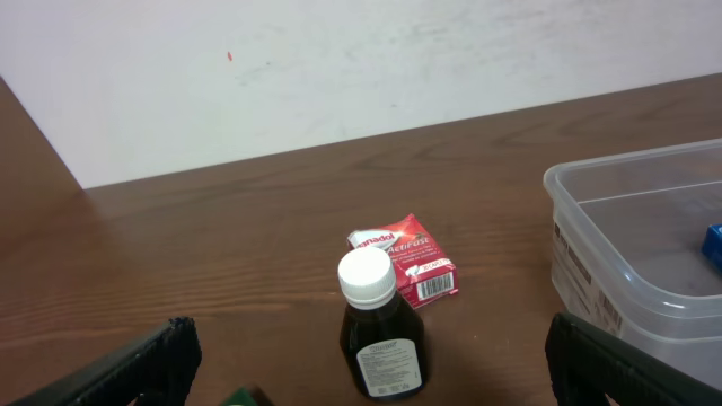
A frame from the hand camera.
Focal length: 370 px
On screen, is the red packet positioned down or up compared with the dark bottle? Up.
Seen in this image, does the red packet lie right or left of the gripper? Right.
Looking across the image horizontally, which side of the dark bottle are the gripper fingers on? Left.
